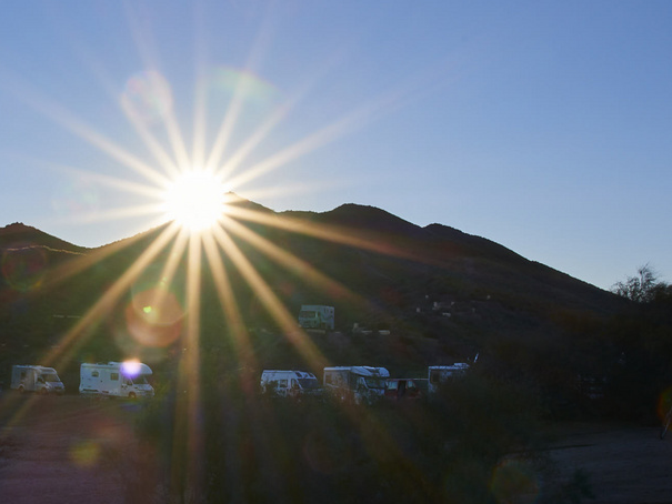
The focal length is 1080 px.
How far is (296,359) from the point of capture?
51.7m

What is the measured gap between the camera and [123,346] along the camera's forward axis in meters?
74.5

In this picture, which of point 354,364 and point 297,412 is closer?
point 297,412

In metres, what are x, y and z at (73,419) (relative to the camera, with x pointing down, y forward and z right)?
(6.29, 39.31, -9.77)

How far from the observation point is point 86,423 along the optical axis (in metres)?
37.7

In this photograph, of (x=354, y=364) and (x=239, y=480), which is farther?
(x=354, y=364)

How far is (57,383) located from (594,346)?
27.2 metres

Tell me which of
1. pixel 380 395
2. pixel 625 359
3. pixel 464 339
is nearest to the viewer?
pixel 380 395

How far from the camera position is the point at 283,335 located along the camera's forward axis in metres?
57.3

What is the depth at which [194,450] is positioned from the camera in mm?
12580

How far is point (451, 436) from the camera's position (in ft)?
46.5

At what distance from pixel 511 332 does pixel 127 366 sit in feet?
72.9

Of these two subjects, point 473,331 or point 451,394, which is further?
point 473,331

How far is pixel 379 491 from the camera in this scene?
13.5 meters

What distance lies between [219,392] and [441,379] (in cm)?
349

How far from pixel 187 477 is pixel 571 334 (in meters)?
31.5

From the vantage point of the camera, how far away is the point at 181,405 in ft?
42.8

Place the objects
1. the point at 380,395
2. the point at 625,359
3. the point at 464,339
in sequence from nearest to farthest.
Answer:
1. the point at 380,395
2. the point at 625,359
3. the point at 464,339

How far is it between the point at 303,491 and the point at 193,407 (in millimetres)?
1650

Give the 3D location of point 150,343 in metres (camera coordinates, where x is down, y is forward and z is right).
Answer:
(6.50, 74.68, -13.01)

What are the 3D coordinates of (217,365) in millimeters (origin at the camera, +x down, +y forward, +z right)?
(1495, 13964, -1554)

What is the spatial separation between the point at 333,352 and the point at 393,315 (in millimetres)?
21233

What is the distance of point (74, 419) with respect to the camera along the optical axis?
39.3 meters
